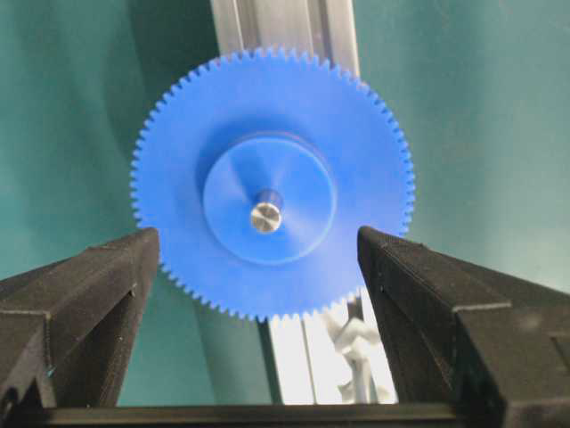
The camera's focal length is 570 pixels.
So how far away from us is the surface at (394, 150) in this picture?
A) 0.48 metres
B) 0.34 metres
C) 0.24 metres
D) 0.16 metres
C) 0.24 metres

For this image, determine the depth of the surface at (187, 196).
A) 0.25 metres
B) 0.13 metres
A) 0.25 metres

Using depth, how far is the surface at (235, 110) from the surface at (394, 150)?
A) 0.12 metres
B) 0.04 metres
C) 0.07 metres
C) 0.07 metres

What is the depth value of the surface at (235, 110)?
A) 1.94 metres
B) 0.96 metres
C) 0.47 metres
D) 0.23 metres
D) 0.23 metres

Distance of the surface at (168, 174) relative to the surface at (191, 310)?
A) 0.11 metres
B) 0.36 metres
C) 0.20 metres
A) 0.11 metres

depth of the surface at (191, 310)
A) 0.33 metres
B) 0.22 metres
C) 0.49 metres
D) 0.73 metres
A) 0.33 metres

